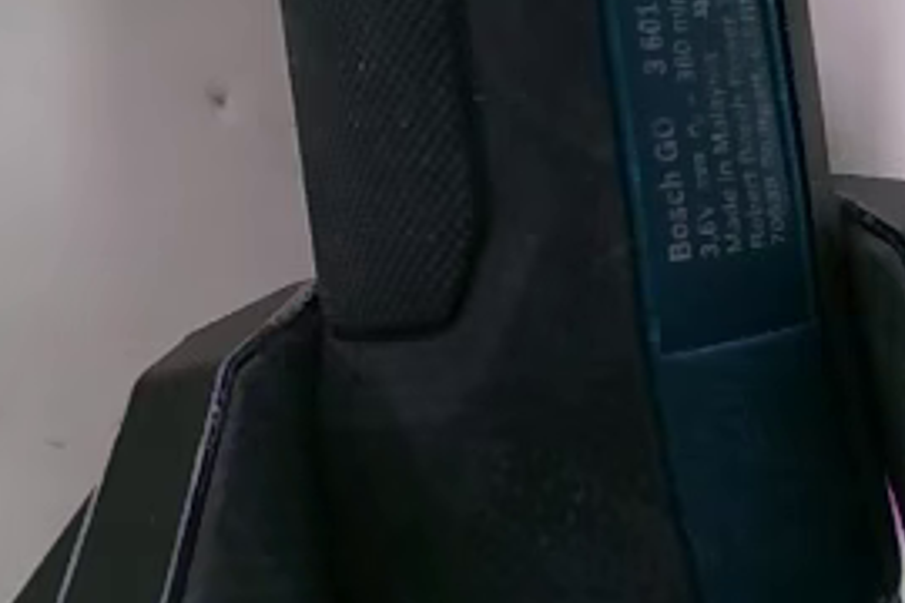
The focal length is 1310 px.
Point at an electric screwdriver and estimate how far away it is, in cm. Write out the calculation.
Position in the image: (618, 557)
Edge pixels: (302, 151), (813, 78)
Size in the image = sqrt((813 - 302)^2 + (151 - 78)^2) = 516 px
Real size ≈ 3.3 cm
Depth = focal length * real size / size in the image = 1310 * 3.3 / 516 = 8.4 cm
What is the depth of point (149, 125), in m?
0.115
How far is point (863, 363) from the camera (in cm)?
8.5
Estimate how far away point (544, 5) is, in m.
0.078
